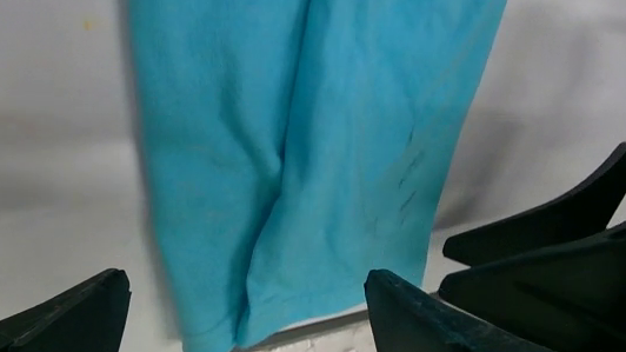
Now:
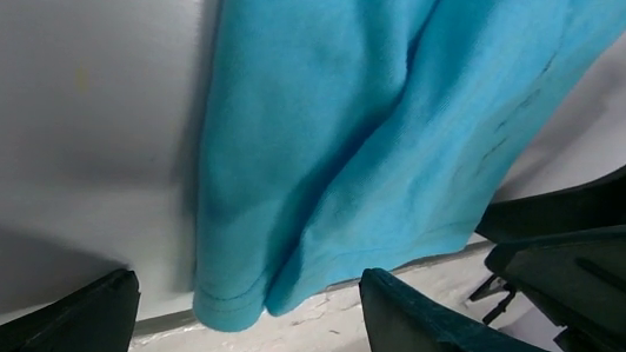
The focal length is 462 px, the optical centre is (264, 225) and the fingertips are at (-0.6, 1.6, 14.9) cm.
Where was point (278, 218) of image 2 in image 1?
[229, 275]
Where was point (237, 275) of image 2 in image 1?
[201, 313]
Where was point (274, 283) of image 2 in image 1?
[239, 323]
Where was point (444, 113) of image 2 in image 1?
[310, 183]
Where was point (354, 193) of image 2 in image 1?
[274, 245]
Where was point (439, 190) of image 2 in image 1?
[357, 237]
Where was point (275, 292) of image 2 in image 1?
[240, 330]
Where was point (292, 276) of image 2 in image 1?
[247, 314]
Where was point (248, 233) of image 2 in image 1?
[203, 284]
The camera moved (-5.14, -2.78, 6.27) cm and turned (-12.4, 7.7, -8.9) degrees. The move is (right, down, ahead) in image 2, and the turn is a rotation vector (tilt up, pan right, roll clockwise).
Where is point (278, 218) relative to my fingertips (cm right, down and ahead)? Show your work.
In image 1: (229, 275)
Lens distortion: small
Corrected for the turn = (229, 275) rotated by (12.4, -7.7, 8.9) degrees = (166, 164)
Parallax in x = 166 - 278 = -112 px
Pixels from centre = 166 - 264 = -98 px
Depth = (focal length * move right - pixels from centre * move ahead) / parallax = (462 * (-5.14) - (-98) * 6.27) / (-112) = (-2374.68 - (-614.46)) / (-112) = -1760.22 / (-112) = 15.7 cm
Right of the camera = (x - centre x) * depth / focal length = (278 - 264) * 15.7 / 462 = 0.5 cm
Down from the camera = (y - centre y) * depth / focal length = (218 - 225) * 15.7 / 462 = -0.2 cm
Offset = (right, down, depth) - fingertips = (0.5, -0.2, 15.7) - (-0.6, 1.6, 14.9) = (1.1, -1.8, 0.8) cm
Between the fingers? no
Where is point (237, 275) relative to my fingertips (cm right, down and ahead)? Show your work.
In image 1: (201, 313)
Lens distortion: small
Corrected for the turn = (201, 313) rotated by (12.4, -7.7, 8.9) degrees = (132, 197)
Parallax in x = 132 - 237 = -105 px
Pixels from centre = 132 - 264 = -132 px
Depth = (focal length * move right - pixels from centre * move ahead) / parallax = (462 * (-5.14) - (-132) * 6.27) / (-105) = (-2374.68 - (-827.64)) / (-105) = -1547.04 / (-105) = 14.7 cm
Right of the camera = (x - centre x) * depth / focal length = (237 - 264) * 14.7 / 462 = -0.9 cm
Down from the camera = (y - centre y) * depth / focal length = (275 - 225) * 14.7 / 462 = 1.6 cm
Offset = (right, down, depth) - fingertips = (-0.9, 1.6, 14.7) - (-0.6, 1.6, 14.9) = (-0.3, 0.0, -0.2) cm
Between the fingers? yes
